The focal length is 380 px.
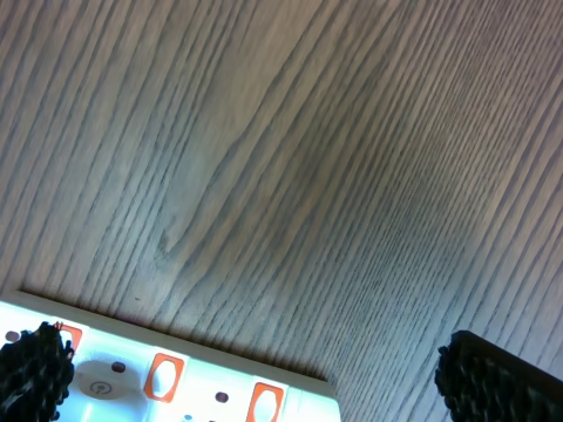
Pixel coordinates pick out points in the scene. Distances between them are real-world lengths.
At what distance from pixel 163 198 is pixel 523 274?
211 millimetres

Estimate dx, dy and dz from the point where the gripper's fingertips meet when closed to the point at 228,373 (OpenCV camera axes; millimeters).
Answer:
(-23, 50, 101)

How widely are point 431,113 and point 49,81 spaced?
0.209m

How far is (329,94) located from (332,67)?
0.048 feet

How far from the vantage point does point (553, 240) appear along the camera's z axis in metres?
0.227

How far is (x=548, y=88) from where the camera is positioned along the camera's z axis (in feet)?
0.721

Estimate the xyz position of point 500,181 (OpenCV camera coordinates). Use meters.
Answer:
(0.124, -0.017, 0.222)

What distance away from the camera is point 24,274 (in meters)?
0.204

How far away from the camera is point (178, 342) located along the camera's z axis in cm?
20.6

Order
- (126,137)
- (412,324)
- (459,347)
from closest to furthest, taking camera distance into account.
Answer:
(459,347) → (126,137) → (412,324)

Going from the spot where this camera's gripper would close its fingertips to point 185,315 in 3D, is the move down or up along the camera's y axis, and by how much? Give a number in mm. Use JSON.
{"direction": "down", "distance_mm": 25}

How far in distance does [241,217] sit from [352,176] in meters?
0.066

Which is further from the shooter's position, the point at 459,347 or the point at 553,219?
the point at 553,219

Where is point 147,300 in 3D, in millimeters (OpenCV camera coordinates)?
(-75, 50, 210)

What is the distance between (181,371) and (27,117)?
6.21 inches

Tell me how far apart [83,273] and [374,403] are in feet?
0.602

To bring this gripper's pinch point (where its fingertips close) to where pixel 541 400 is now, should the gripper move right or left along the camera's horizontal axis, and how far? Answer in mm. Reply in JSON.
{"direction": "right", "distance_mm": 49}

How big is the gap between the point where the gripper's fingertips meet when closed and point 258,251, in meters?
0.119

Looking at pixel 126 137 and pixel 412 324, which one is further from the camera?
pixel 412 324

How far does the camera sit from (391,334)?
0.223 meters

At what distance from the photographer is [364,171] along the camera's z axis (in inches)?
8.45

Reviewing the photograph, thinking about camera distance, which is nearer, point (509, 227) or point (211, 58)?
point (211, 58)

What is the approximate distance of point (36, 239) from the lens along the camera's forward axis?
203 mm

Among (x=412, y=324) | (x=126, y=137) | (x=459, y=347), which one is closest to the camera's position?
(x=459, y=347)

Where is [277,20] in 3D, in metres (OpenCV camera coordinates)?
(-0.002, -0.103, 0.205)

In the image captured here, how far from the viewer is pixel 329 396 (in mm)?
204

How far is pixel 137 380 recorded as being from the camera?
0.187 m
